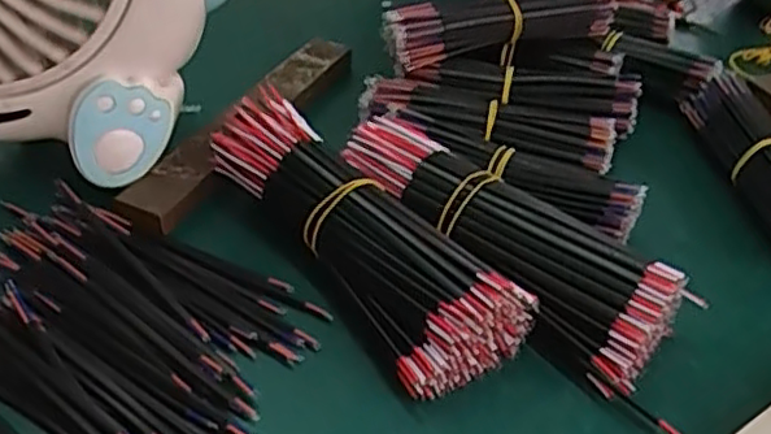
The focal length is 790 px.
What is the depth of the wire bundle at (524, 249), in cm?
37.7
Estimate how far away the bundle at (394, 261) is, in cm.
36.6
